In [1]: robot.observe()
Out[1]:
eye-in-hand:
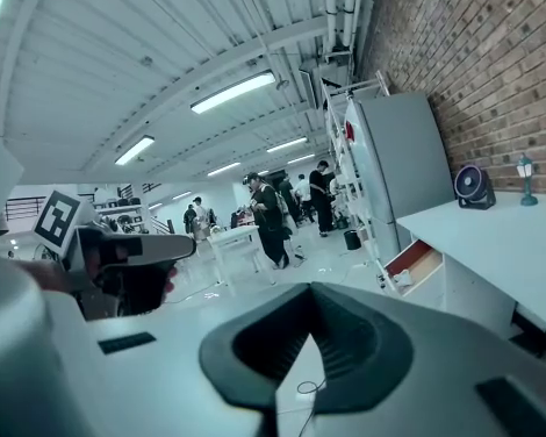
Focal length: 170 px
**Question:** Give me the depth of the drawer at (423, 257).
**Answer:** Approx. 71.4 cm

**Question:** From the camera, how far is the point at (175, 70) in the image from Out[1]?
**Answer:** Approx. 166.1 cm

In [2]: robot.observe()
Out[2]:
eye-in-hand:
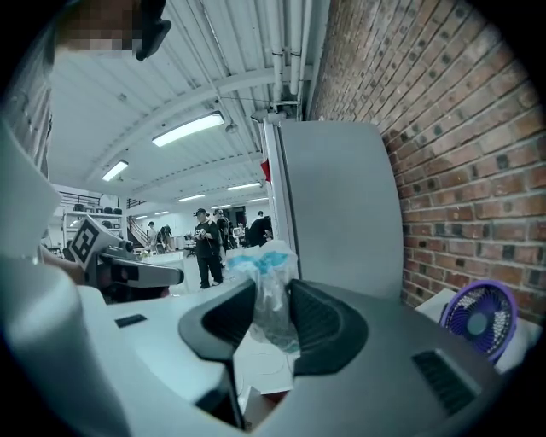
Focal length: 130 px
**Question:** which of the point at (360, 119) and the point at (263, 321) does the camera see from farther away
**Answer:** The point at (360, 119)

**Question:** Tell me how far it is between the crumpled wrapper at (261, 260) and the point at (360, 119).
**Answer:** Approx. 99.2 cm

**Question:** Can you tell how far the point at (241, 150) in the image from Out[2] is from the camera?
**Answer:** Approx. 274.2 cm

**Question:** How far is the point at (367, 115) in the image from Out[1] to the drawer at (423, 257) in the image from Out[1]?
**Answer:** Approx. 90.1 cm

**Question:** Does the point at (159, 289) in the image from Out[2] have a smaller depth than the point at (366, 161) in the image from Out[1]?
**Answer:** Yes

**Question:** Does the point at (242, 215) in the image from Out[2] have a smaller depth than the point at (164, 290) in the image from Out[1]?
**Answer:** No

